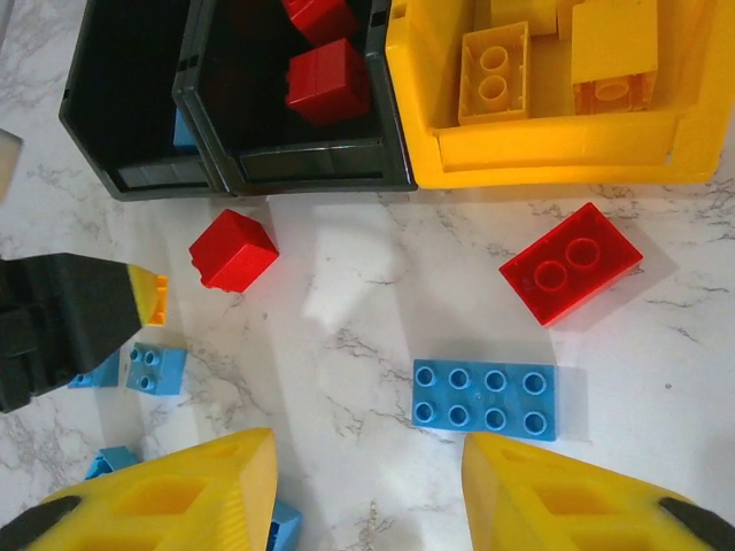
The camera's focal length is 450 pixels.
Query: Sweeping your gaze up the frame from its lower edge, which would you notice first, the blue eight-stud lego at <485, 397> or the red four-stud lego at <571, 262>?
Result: the blue eight-stud lego
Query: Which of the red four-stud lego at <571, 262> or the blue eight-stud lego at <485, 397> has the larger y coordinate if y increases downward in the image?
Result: the blue eight-stud lego
